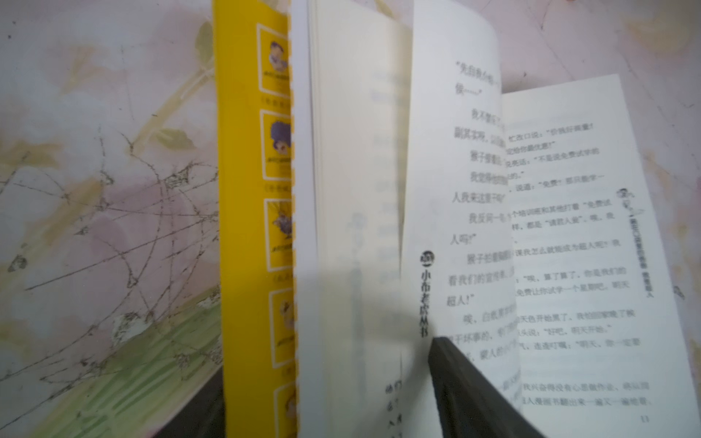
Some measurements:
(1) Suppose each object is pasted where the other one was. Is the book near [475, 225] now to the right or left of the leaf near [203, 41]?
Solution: left
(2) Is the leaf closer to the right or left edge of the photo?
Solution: left
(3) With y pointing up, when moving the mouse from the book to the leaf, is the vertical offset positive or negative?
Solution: positive
